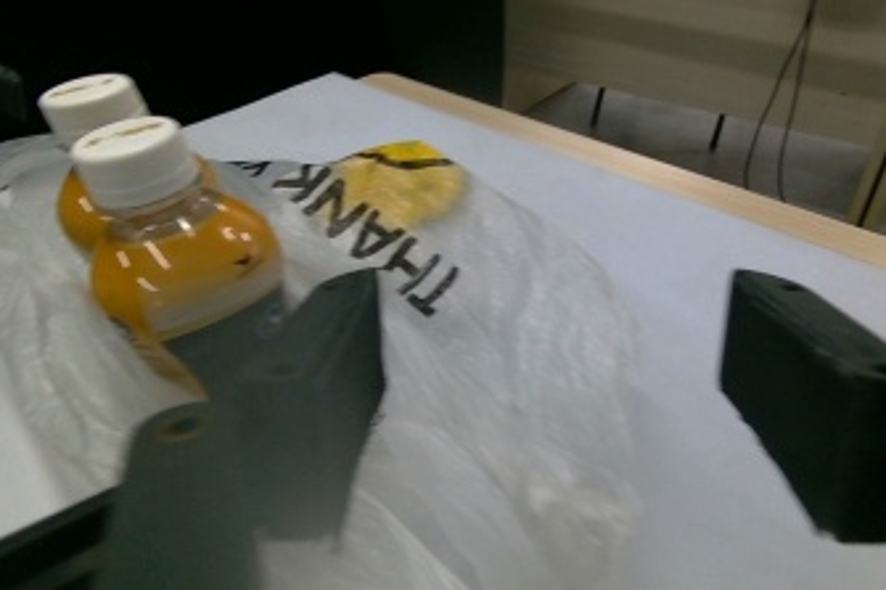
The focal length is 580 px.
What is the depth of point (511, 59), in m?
1.823
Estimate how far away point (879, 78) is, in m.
1.254
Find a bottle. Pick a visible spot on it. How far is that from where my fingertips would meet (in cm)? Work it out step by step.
Where the fingertips would meet: at (547, 305), depth ~ 11.2 cm
Bottle: at (186, 257), depth ~ 17.9 cm
Ahead = object depth - fingertip depth = 17.9 - 11.2 = 6.7 cm
Right of the fingertips ~ -10.7 cm
Down from the fingertips ~ -1.1 cm
Distance = sqrt(ahead**2 + right**2 + down**2) = sqrt(6.7**2 + (-10.7)**2 + (-1.1)**2) = 12.7 cm
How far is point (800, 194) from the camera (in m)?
1.634
